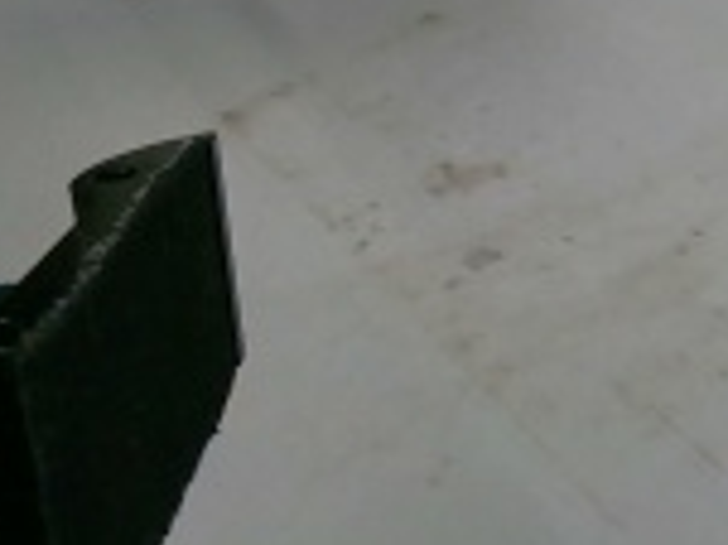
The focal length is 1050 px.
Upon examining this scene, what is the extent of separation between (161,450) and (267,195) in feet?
0.62

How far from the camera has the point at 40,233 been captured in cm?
28.7

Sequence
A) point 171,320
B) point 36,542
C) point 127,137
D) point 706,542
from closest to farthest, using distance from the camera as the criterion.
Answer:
point 36,542 < point 171,320 < point 706,542 < point 127,137

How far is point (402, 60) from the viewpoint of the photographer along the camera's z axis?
0.31 metres

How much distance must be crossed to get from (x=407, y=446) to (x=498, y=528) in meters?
0.03

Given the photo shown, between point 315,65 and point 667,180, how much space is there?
117 millimetres

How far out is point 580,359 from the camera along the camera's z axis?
0.723 feet

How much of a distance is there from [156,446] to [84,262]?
0.02 meters

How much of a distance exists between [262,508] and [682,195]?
4.81 inches

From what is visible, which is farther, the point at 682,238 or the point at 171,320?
the point at 682,238

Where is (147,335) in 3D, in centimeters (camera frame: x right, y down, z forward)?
(-1.8, 0.5, 9.3)

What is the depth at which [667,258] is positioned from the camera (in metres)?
0.23

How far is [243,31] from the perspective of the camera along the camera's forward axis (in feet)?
1.11

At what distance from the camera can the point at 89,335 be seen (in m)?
0.08

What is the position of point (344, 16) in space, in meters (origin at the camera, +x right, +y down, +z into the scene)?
(-0.005, -0.081, 0.333)

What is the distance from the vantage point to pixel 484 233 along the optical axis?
0.25m

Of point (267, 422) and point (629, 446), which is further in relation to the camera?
point (267, 422)

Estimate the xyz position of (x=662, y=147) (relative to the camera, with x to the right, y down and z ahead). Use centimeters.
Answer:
(7.7, -3.2, 26.2)

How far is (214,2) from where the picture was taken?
35.5 centimetres

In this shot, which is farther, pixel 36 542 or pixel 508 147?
pixel 508 147

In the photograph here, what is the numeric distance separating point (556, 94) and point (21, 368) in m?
0.23

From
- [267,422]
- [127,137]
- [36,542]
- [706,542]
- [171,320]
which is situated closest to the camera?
[36,542]

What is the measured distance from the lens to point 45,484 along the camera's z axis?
0.08 metres
